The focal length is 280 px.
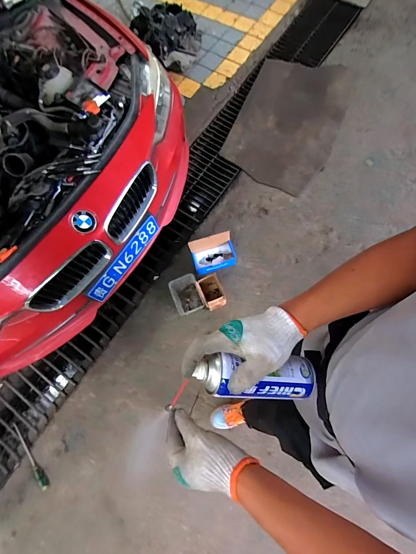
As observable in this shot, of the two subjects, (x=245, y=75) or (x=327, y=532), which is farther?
(x=245, y=75)

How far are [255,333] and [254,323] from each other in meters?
0.02

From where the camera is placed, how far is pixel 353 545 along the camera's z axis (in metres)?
0.32

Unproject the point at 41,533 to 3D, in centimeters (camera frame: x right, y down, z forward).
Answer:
(-78.2, 120.1, 131.1)

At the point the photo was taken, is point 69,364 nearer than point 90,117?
No

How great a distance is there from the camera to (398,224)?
1479 mm

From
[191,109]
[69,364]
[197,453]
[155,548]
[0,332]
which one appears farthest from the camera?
[191,109]

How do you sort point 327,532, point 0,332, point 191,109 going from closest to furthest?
point 327,532
point 0,332
point 191,109

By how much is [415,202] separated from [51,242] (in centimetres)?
175.3

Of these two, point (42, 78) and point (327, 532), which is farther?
point (42, 78)

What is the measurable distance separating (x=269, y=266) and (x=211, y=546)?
132.6cm

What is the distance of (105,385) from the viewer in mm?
1451

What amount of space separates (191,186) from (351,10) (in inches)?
58.79

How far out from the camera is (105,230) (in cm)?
104.4

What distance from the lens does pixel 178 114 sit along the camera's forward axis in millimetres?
1260

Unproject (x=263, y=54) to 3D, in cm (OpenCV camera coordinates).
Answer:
(35.4, -141.9, 178.8)

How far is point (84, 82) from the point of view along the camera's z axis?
1.10 metres

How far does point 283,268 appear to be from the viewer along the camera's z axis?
1.55 metres

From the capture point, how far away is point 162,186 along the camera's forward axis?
1.35m

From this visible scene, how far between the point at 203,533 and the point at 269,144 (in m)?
2.06

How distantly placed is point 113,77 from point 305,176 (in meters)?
1.11

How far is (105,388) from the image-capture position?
1448mm

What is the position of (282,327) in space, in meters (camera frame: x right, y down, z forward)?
(0.103, 0.069, 0.384)
